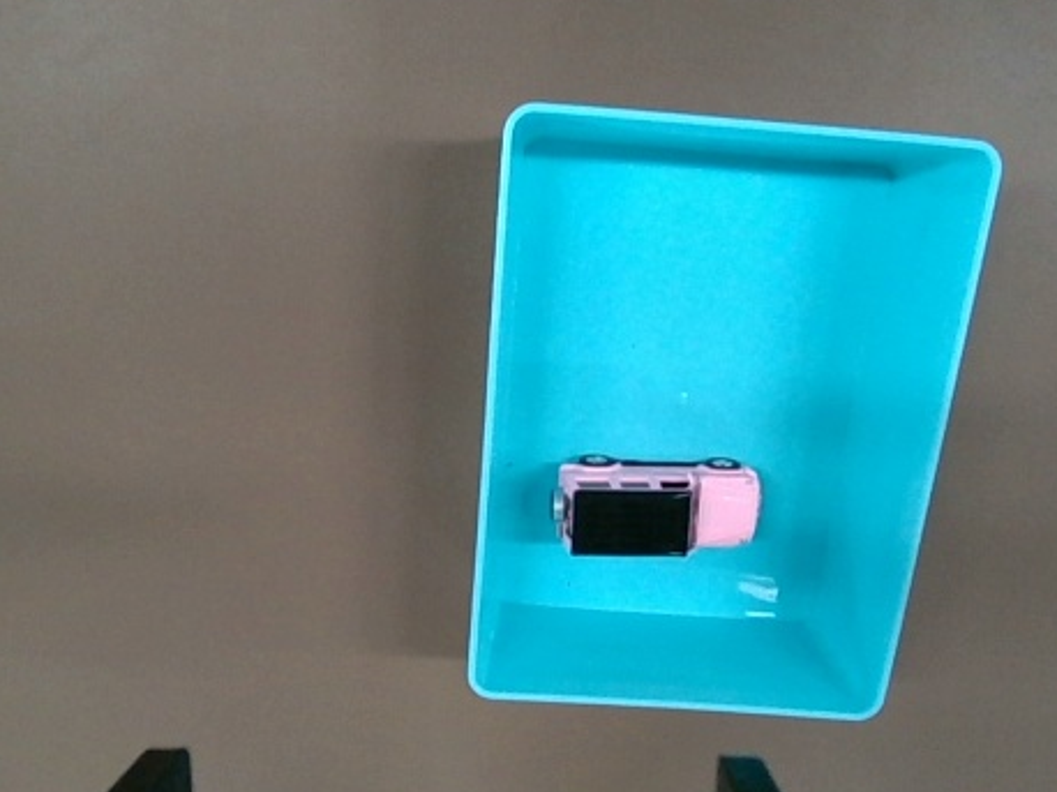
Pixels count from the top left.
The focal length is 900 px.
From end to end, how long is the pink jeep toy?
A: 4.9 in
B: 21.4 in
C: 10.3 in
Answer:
A
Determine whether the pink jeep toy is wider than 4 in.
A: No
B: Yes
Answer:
A
